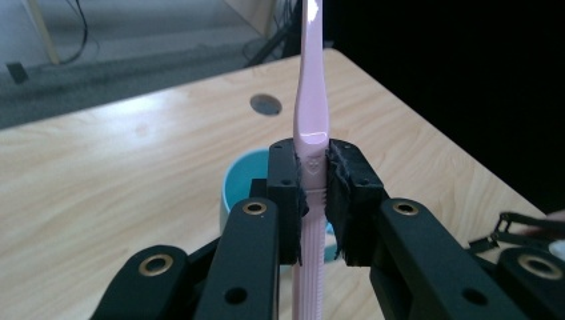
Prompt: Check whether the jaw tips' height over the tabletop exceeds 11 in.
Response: no

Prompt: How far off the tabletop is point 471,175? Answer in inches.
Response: 0.0 in

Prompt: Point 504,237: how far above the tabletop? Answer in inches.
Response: 2.9 in

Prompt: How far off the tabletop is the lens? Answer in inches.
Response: 10.9 in

